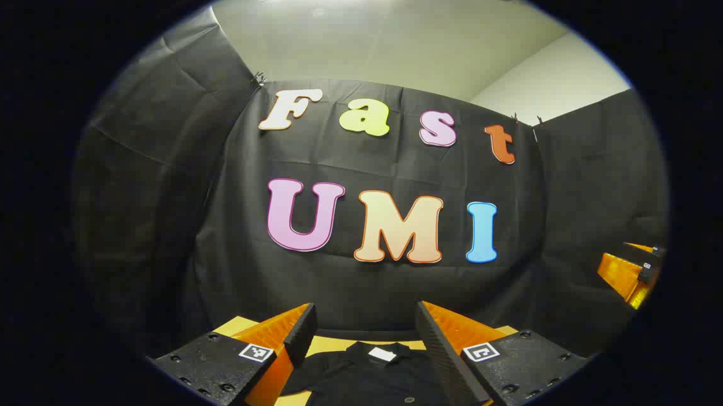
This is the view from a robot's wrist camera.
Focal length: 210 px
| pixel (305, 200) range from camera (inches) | 27.8 |
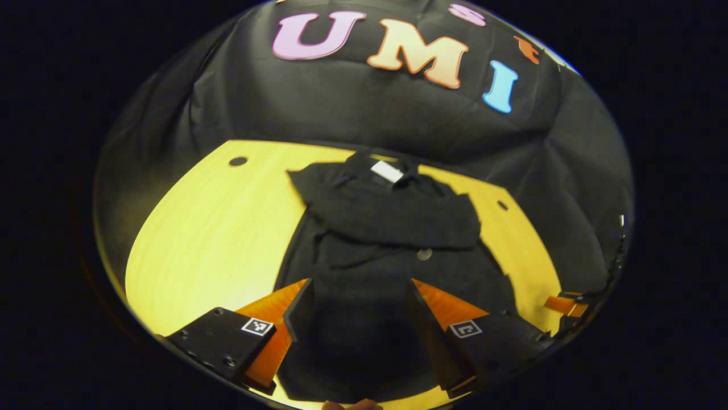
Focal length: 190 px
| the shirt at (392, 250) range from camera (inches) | 9.1 |
